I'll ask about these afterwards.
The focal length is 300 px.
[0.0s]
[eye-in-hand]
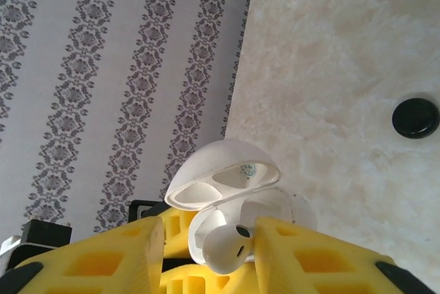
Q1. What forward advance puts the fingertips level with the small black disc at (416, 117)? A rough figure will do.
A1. 0.24 metres along the approach axis.

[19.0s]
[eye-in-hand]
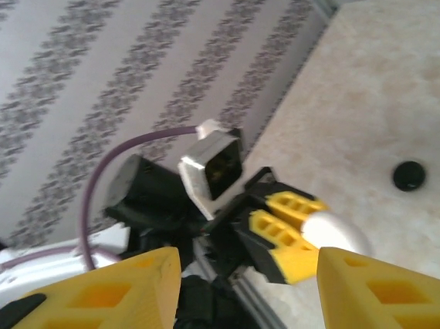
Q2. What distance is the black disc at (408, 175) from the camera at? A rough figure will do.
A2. Somewhere near 0.45 metres.

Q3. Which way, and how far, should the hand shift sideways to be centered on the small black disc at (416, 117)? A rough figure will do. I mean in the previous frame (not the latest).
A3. I'd say 0.24 metres to the right.

